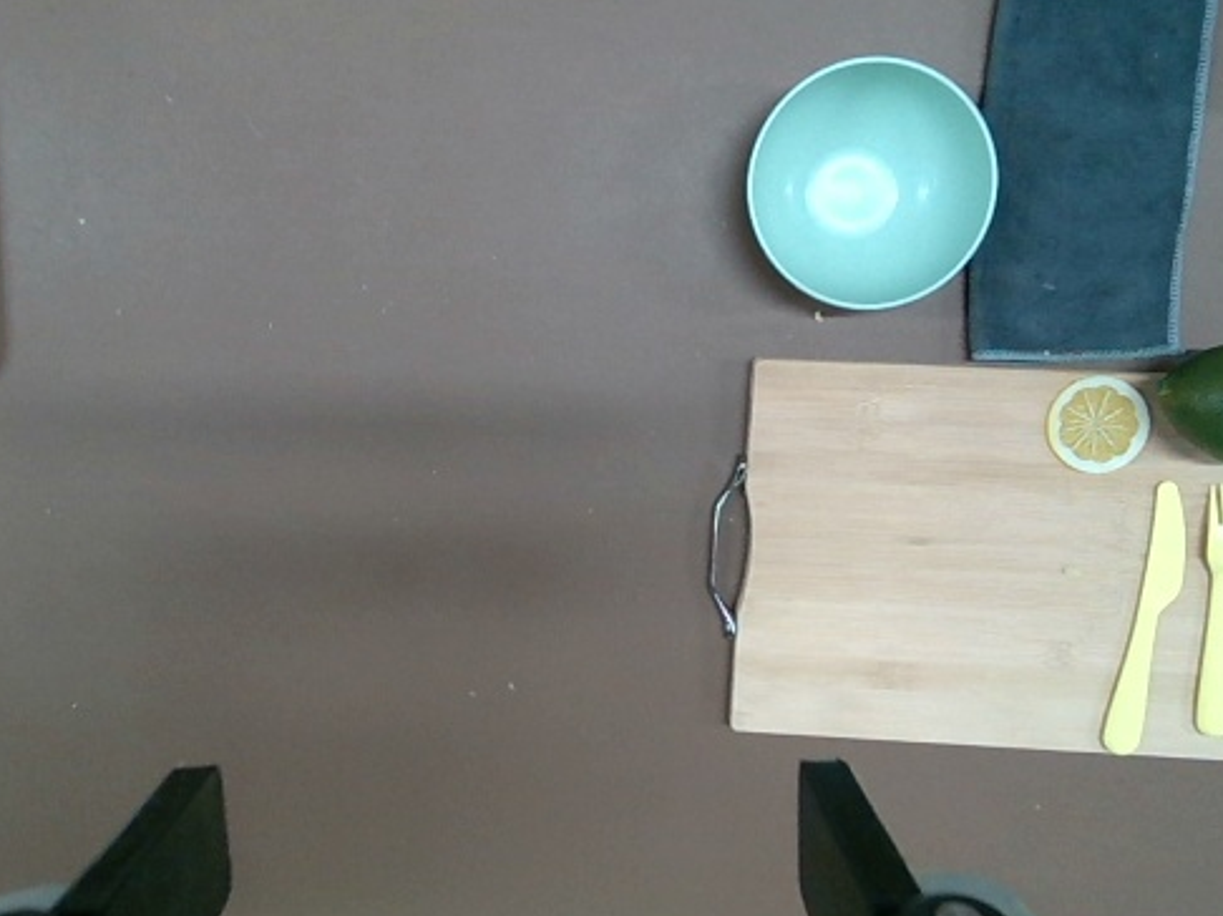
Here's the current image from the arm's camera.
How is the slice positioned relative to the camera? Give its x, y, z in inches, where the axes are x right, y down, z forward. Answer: (12.2, -0.2, 22.5)
